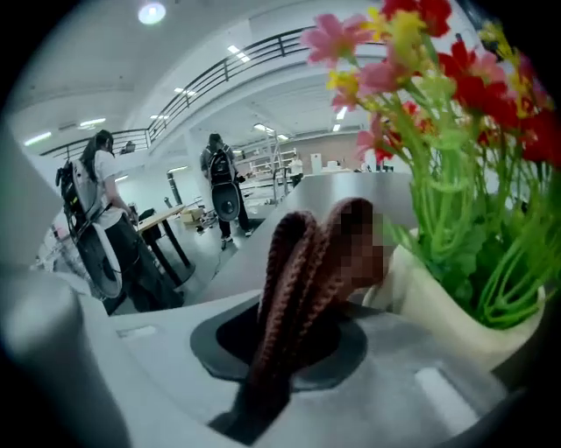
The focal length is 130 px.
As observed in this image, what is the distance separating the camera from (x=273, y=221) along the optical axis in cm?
31.4

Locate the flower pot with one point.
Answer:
(438,301)

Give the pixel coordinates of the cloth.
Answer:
(301, 262)

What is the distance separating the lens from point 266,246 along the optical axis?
223 millimetres
